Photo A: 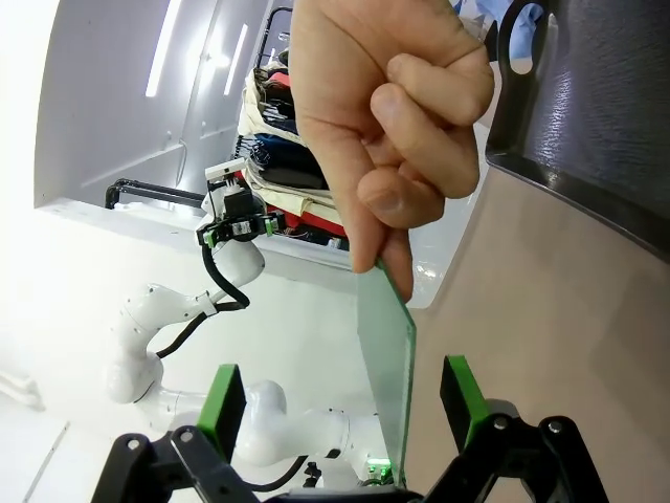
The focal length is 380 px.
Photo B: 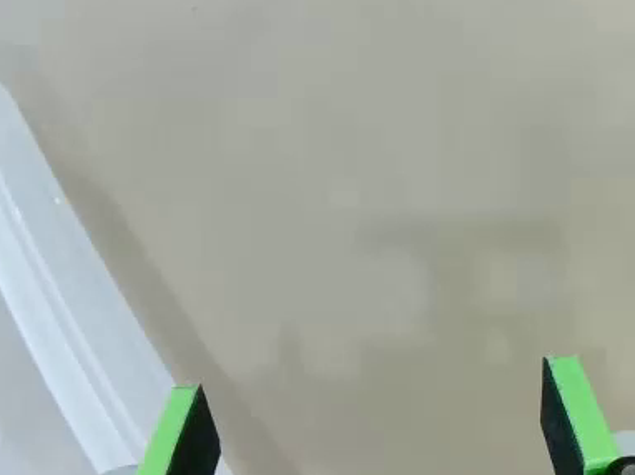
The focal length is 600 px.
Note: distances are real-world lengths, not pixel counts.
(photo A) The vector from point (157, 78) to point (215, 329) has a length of 230.6 cm.
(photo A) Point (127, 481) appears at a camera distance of 7.3 cm.
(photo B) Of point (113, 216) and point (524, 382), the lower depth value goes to point (524, 382).
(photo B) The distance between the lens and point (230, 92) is 27.4 cm.
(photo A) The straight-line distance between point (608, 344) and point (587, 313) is 3.7 cm.
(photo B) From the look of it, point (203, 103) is 27.6 cm from the camera.
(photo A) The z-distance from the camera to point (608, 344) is 22.5 cm.
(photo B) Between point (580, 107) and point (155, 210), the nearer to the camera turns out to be point (580, 107).
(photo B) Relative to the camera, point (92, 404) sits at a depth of 17.1 cm.
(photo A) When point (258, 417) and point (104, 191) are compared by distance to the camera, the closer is point (258, 417).
